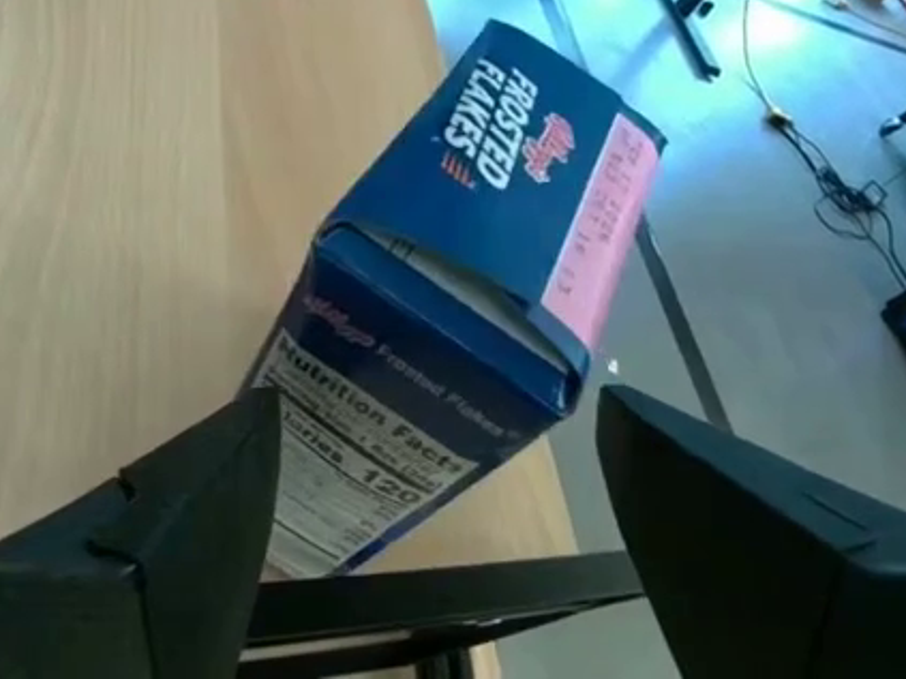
- how far from the blue cereal box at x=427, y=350 are the gripper tips right now
Give it in cm. A rough figure will do.
= 2
